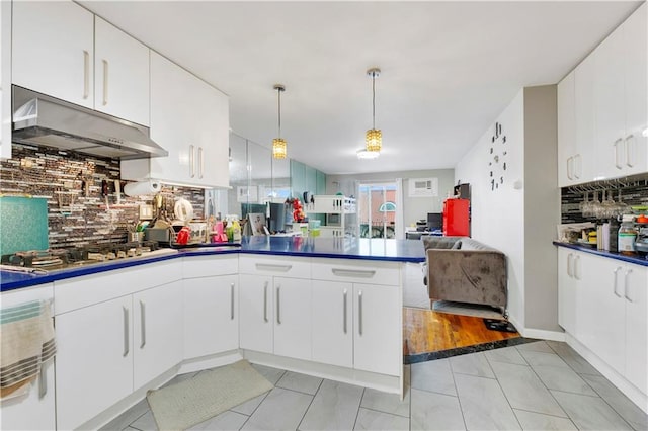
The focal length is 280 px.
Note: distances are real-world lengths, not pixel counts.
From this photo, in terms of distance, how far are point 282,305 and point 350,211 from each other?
565 cm

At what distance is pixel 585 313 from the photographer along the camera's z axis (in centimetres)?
216

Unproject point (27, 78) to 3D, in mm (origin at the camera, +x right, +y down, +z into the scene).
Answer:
(-1486, -689, 1419)

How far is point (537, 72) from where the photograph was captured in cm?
239

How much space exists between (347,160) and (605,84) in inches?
180

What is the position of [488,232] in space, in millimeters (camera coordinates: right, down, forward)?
(2310, 235, 3969)

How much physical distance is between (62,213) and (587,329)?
12.3ft

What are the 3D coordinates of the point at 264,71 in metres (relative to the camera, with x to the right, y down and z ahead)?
(-0.50, -1.22, 2.38)

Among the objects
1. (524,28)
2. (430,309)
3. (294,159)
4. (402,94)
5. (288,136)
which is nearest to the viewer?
(524,28)

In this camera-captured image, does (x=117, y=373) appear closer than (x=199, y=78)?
Yes

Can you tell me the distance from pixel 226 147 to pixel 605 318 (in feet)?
10.8

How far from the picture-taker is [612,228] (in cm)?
199

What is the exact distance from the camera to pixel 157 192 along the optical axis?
2.32m

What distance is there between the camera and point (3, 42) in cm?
133

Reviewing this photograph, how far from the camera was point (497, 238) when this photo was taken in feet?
11.6

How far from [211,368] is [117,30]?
93.6 inches

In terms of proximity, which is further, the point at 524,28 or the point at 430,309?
the point at 430,309

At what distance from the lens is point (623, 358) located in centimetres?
176

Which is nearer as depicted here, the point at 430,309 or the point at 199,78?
the point at 199,78

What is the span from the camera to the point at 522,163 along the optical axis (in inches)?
106

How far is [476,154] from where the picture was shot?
4727 mm

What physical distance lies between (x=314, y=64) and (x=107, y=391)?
8.27 ft

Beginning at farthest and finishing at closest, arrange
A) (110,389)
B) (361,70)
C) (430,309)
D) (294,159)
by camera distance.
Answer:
(294,159), (430,309), (361,70), (110,389)
